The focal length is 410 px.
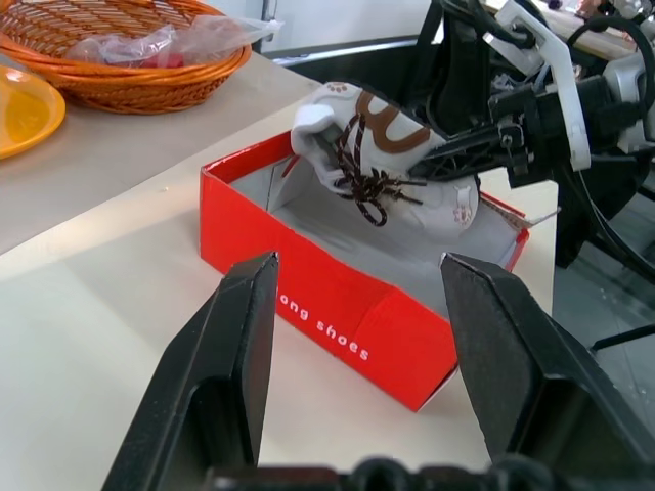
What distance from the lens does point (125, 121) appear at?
1.359 ft

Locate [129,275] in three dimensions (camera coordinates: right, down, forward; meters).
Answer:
(-0.131, 0.020, 0.267)

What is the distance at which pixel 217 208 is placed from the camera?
25.8cm

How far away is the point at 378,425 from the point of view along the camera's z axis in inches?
8.81

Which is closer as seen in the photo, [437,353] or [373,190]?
[437,353]

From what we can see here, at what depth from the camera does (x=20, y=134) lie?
14.00 inches

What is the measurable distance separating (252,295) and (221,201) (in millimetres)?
191

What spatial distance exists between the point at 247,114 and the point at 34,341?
344 millimetres

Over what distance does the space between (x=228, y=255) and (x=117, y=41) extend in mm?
270

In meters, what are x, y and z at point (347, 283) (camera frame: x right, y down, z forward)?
(0.011, 0.021, 0.226)

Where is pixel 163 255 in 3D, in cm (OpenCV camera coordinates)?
(-11.6, 0.7, 28.6)

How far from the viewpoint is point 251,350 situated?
6.6cm

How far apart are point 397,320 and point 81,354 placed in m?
0.17

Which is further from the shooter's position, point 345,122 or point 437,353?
point 345,122

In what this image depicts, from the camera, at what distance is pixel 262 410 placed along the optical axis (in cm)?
7.5

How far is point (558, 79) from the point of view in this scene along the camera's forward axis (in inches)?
9.06

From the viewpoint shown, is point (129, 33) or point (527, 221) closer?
point (527, 221)

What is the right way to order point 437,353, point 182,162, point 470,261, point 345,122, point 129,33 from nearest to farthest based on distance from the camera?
point 470,261, point 437,353, point 345,122, point 182,162, point 129,33

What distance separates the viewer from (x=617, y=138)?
0.24 meters

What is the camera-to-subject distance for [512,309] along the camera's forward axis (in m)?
0.07

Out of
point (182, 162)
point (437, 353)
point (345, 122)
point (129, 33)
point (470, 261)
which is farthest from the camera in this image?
point (129, 33)

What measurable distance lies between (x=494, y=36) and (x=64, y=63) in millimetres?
356

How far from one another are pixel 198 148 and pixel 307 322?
236 mm
